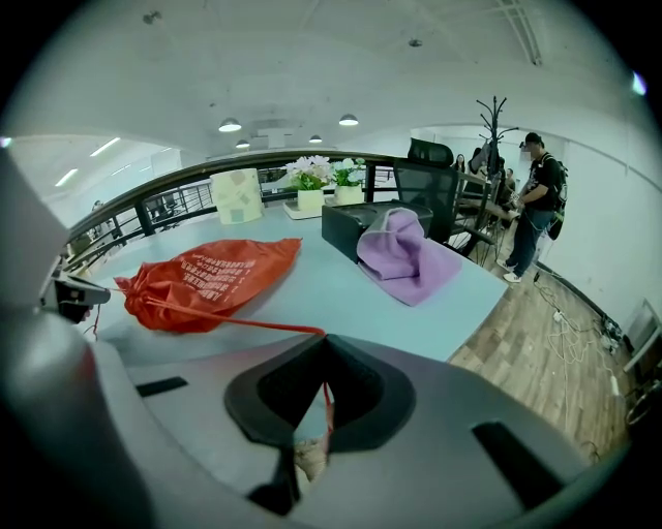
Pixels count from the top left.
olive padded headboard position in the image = not in the image
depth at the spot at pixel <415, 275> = 22.9 centimeters
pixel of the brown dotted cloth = not visible
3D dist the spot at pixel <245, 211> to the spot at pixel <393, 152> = 504.6 centimeters
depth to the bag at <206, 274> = 22.6 centimeters
